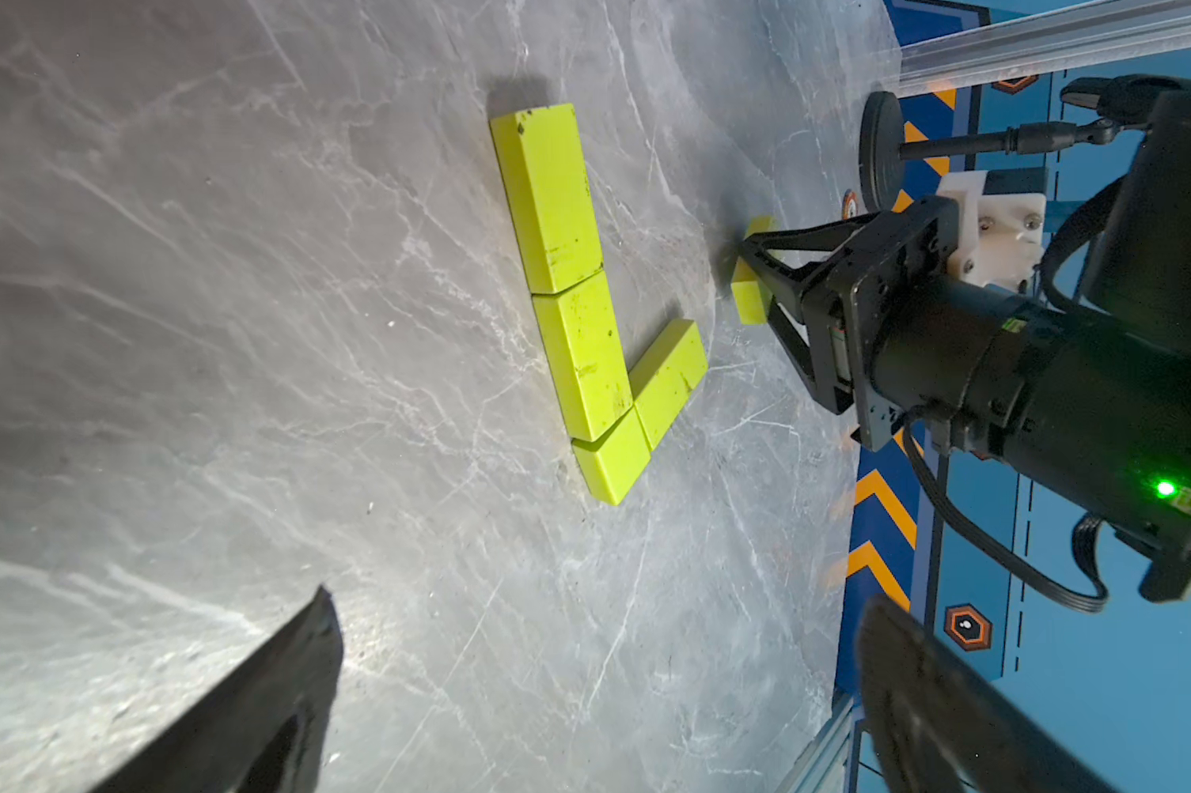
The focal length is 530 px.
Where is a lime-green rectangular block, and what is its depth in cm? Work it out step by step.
Location: (539, 150)
Opposite edges: (511, 208), (588, 190)
Size in pixels = √((588 − 511)² + (208 − 190)²) = 79 px
Physical size ≈ 3.0 cm
Depth = focal length × physical size ÷ size in pixels = 530 × 3.0 ÷ 79 = 20.1 cm
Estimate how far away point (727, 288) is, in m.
0.33
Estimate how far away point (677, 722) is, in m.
0.32
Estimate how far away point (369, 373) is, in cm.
15.9
